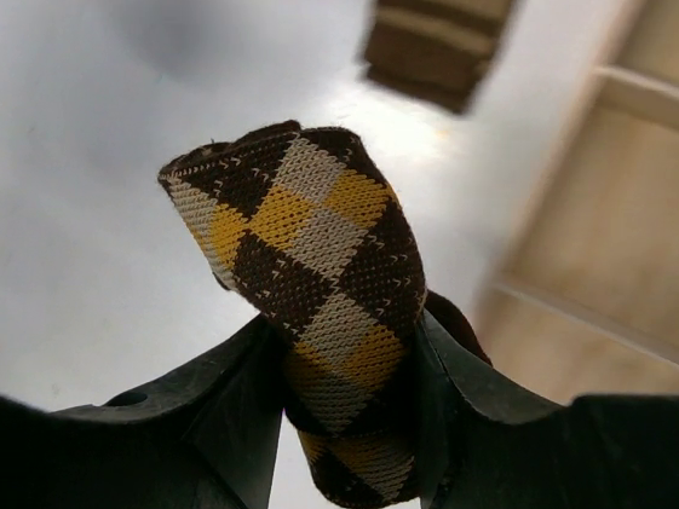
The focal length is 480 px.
Please determine how far apart the spot at 634,340 and the spot at 552,215 are. Report lengths in inches. Roughly is fine. Tell me briefly. -> Straight line: 3in.
How far from the camera would you say the spot at 471,158 is? Report lengths in inches. Roughly is fine. Answer in a sentence. -> It's about 11in away.
how far apart the spot at 387,247 and the spot at 460,65
Report lengths in inches. Roughly is fine. Tell me briefly. -> Roughly 8in in a straight line.
